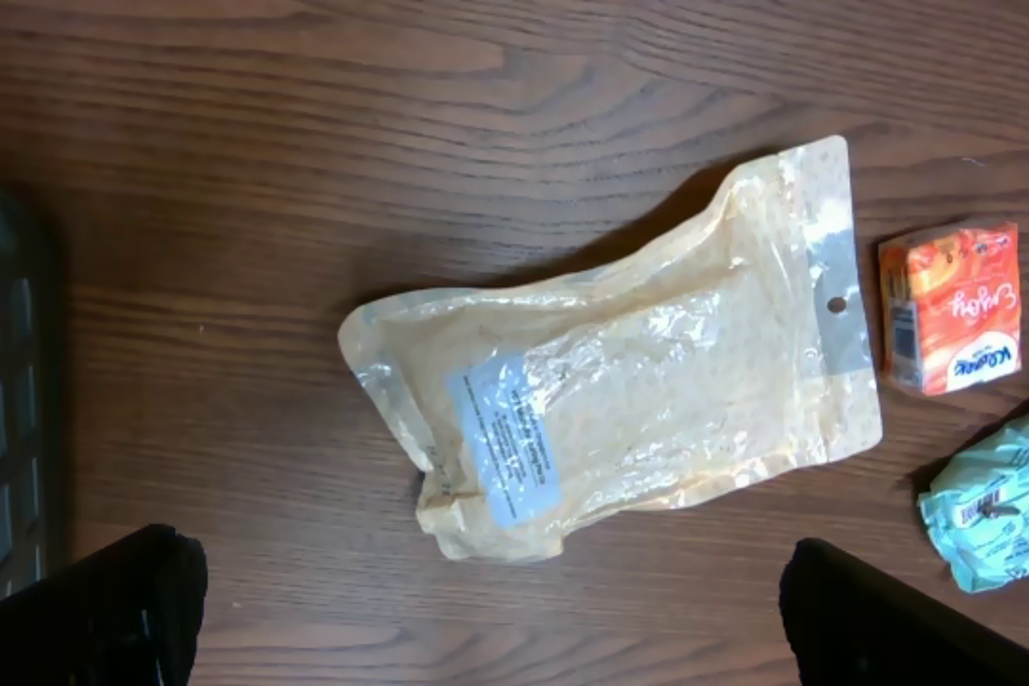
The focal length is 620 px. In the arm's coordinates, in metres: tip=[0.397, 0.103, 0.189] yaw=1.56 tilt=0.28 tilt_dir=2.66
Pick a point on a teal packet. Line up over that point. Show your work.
Teal packet: at (1007, 505)
Where the gripper would land: (433, 343)
Gap right in the image ≈ 0.298 m
Gap up in the image ≈ -0.094 m
Image right, in the arm's axes = (cos(yaw), sin(yaw)) = (cos(1.56), sin(1.56)) = (0.011, 1.000)
Image up, in the arm's axes = (-sin(yaw), cos(yaw)) = (-1.000, 0.011)
Move = gap right × image right + gap up × image up = 0.298 × (0.011, 1.000) + (-0.094) × (-1.000, 0.011) = (0.097, 0.297) m
Target = tip + move = (0.397, 0.103) + (0.097, 0.297) = (0.494, 0.400) m
Distance to move = √(0.097² + 0.297²) = 0.312 m
Lined up to begin with (within 0.02 m)? 0.312 ≥ 0.02, so no
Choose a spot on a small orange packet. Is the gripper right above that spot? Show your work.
Small orange packet: at (948, 265)
Where the gripper would land: (433, 343)
Gap right in the image ≈ 0.234 m
Gap up in the image ≈ 0.032 m
Image right, in the arm's axes = (cos(yaw), sin(yaw)) = (cos(1.56), sin(1.56)) = (0.011, 1.000)
Image up, in the arm's axes = (-sin(yaw), cos(yaw)) = (-1.000, 0.011)
Move = gap right × image right + gap up × image up = 0.234 × (0.011, 1.000) + 0.032 × (-1.000, 0.011) = (-0.029, 0.234) m
Target = tip + move = (0.397, 0.103) + (-0.029, 0.234) = (0.368, 0.337) m
Distance to move = √((-0.029)² + 0.234²) = 0.236 m
Lined up (within 0.02 m)? 0.236 ≥ 0.02, so no
